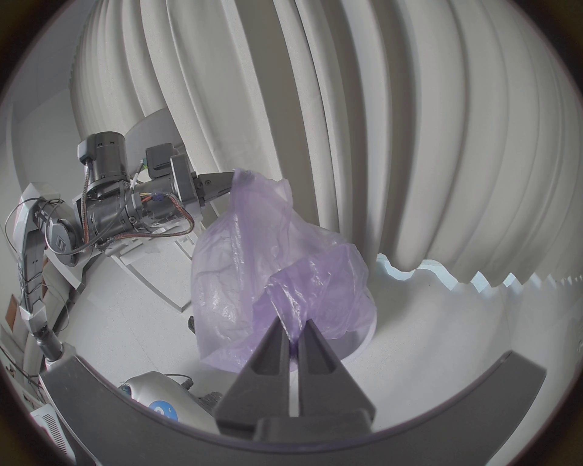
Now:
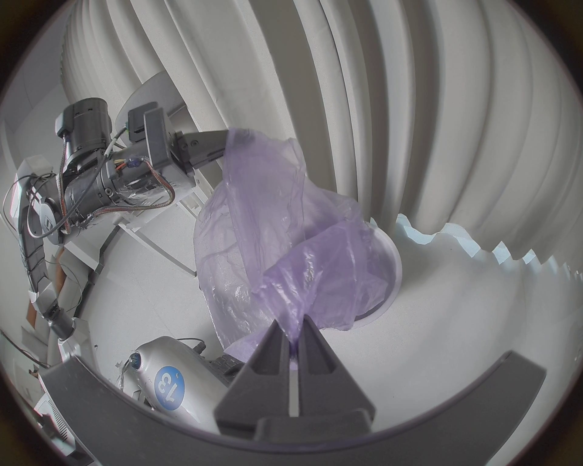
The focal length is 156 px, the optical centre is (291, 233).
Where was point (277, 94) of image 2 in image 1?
[268, 153]
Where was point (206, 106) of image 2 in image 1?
[203, 151]
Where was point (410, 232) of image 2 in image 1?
[390, 269]
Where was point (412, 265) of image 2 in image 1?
[392, 302]
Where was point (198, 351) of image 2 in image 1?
[187, 387]
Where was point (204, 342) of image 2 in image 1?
[192, 378]
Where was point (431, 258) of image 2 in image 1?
[409, 295]
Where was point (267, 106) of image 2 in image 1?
[258, 158]
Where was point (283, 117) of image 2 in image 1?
[273, 173]
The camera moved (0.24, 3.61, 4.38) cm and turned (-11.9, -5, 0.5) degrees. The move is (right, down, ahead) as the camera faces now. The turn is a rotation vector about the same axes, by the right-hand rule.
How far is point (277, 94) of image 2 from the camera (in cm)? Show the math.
Match in image 1: (268, 153)
Lens distortion: too large to triangulate
Depth by eye ≈ 27.6 cm
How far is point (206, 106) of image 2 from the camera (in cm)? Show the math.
Match in image 1: (203, 151)
Lens distortion: too large to triangulate
Depth by eye ≈ 41.4 cm
